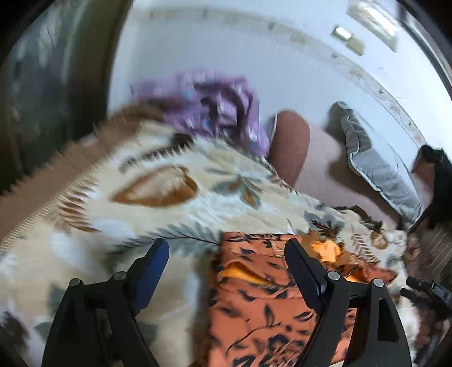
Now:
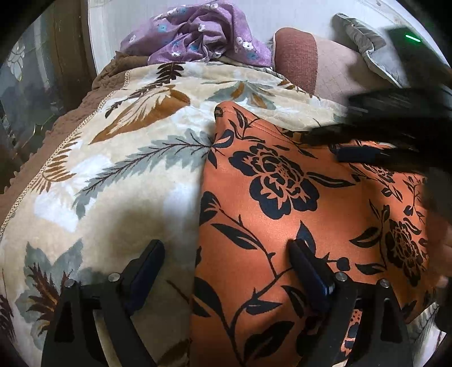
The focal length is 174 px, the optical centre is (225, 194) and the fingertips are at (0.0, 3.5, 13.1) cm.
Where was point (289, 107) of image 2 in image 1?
[271, 204]
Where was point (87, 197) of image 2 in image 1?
[115, 261]
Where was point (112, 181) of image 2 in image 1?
[137, 253]
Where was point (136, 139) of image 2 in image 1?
[154, 217]
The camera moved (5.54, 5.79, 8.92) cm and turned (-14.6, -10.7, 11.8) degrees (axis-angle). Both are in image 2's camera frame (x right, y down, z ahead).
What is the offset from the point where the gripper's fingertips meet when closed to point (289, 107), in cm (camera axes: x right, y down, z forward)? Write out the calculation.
Same point in image 1: (271, 204)
Lens distortion: too large to triangulate
Depth ~ 27.6 cm
Right of the camera ~ 11.9 cm
Down from the camera ~ -15.9 cm
From the fingertips = (right, down, depth) - fingertips = (11.9, -15.9, 27.6) - (0.0, 3.5, 13.1) = (11.9, -19.4, 14.5) cm
Between the fingers? no
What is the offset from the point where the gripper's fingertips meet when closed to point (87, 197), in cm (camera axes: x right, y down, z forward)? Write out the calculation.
Same point in image 1: (115, 261)
Lens distortion: too large to triangulate
Depth ~ 14.1 cm
Right of the camera ~ -14.5 cm
Down from the camera ~ 0.4 cm
From the fingertips = (right, down, depth) - fingertips = (-14.5, 0.4, 14.1) - (0.0, 3.5, 13.1) = (-14.5, -3.1, 1.0) cm
Between the fingers? no
